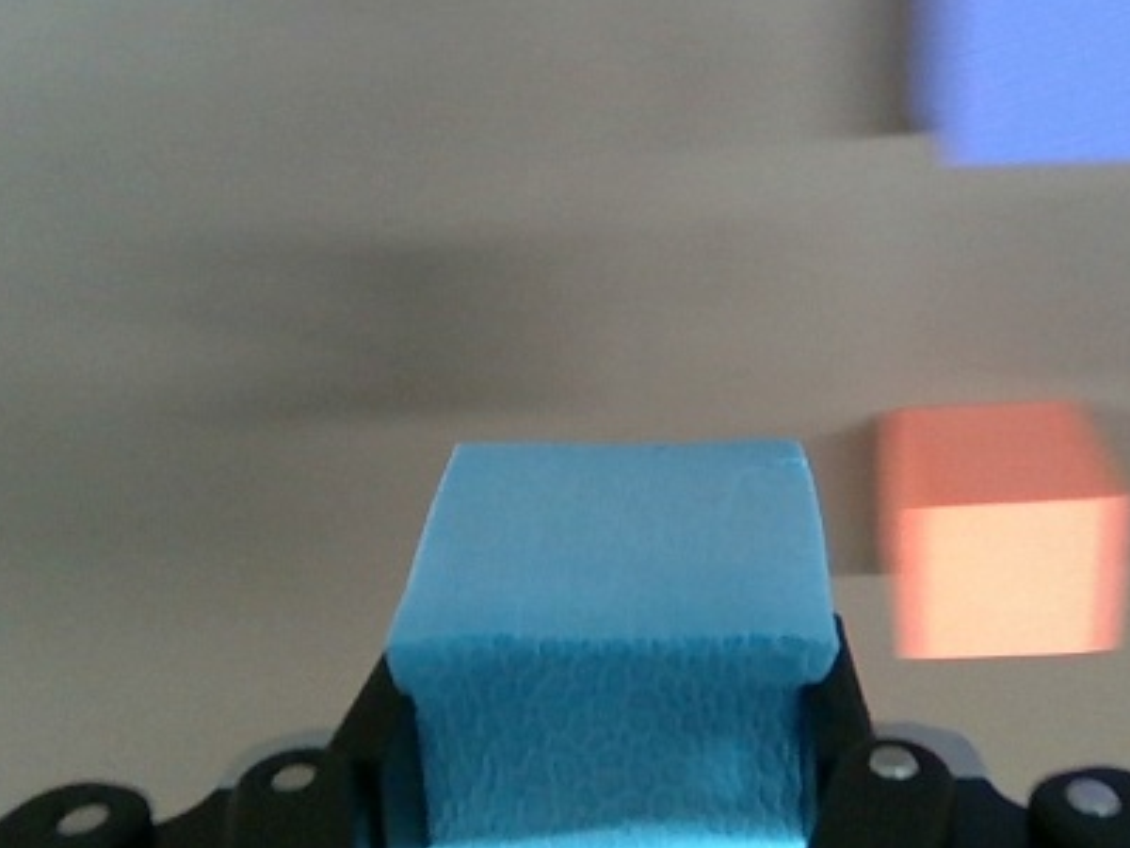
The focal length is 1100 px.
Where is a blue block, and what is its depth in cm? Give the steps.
Location: (614, 626)
Endpoints: (405, 692), (798, 692)
Apparent size = 798 − 405 = 393 px
True size ≈ 4.8 cm
Distance from the camera = focal length × true size ÷ apparent size = 1100 × 4.8 ÷ 393 = 13.4 cm
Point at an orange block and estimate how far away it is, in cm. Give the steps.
Location: (1004, 498)
Endpoints: (1003, 406), (1011, 655)
Apparent size = √((1011 − 1003)² + (655 − 406)²) = 249 px
True size ≈ 8.1 cm
Distance from the camera = focal length × true size ÷ apparent size = 1100 × 8.1 ÷ 249 = 35.8 cm
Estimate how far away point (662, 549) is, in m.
0.154
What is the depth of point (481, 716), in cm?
13.5
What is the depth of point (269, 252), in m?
0.366
